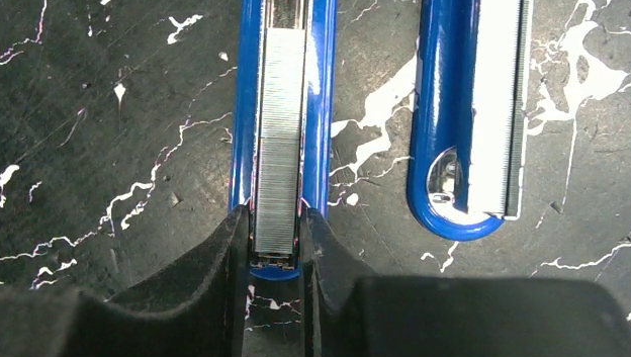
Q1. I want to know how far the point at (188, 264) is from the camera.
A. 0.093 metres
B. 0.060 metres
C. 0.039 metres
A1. A. 0.093 metres

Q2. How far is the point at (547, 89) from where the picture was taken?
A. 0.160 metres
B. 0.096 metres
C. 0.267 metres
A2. A. 0.160 metres

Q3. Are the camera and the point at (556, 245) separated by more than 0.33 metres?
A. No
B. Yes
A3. A. No

